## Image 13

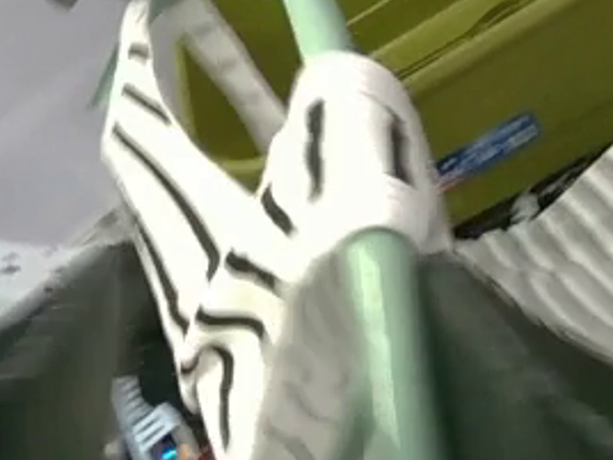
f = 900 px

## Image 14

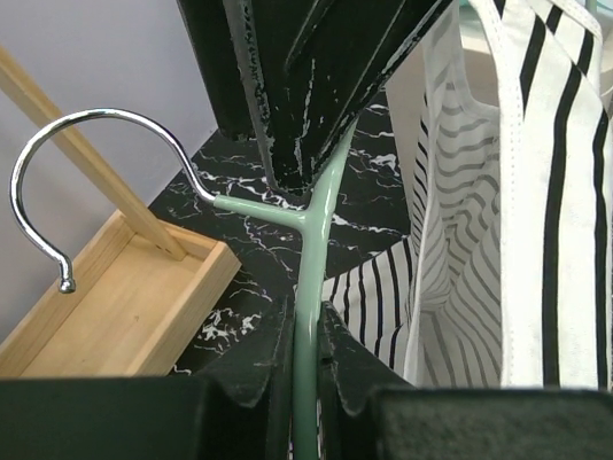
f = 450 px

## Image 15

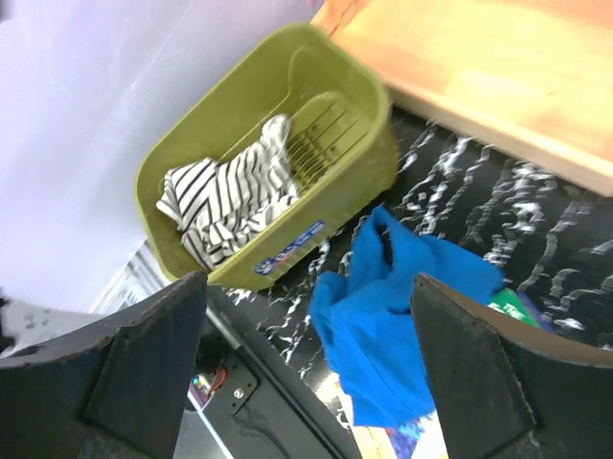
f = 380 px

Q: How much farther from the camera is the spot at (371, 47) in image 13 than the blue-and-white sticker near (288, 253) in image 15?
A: 25.9 cm
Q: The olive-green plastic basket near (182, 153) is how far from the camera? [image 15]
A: ~63.6 cm
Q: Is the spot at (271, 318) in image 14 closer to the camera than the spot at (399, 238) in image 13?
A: Yes
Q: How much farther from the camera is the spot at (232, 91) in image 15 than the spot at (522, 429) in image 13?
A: 51.4 cm
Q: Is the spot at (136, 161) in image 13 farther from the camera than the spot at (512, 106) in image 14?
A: Yes
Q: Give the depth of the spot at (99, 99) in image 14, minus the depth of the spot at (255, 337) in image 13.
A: 49.7 cm
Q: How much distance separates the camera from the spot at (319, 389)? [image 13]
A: ~16.5 cm
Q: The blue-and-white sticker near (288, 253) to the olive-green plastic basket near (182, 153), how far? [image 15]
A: ~26.3 cm
